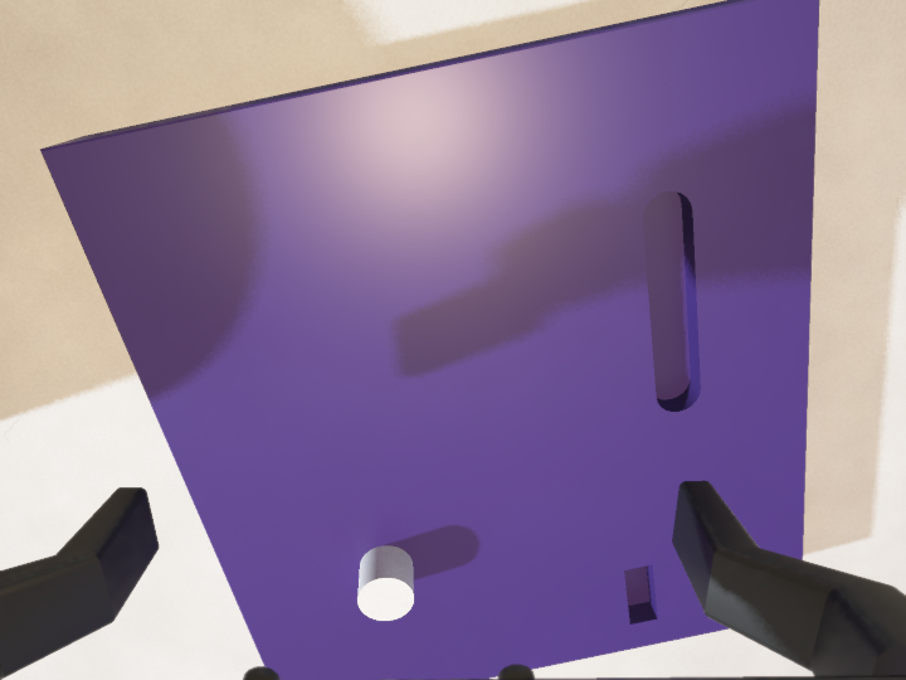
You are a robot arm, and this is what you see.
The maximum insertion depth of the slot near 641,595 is 7 mm.
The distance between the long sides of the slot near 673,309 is 12 mm.
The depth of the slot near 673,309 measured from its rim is 7 mm.
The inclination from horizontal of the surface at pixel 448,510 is 0°.
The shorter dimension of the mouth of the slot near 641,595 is 9 mm.
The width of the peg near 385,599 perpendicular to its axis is 16 mm.
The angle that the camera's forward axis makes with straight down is 24°.
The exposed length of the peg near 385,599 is 13 mm.
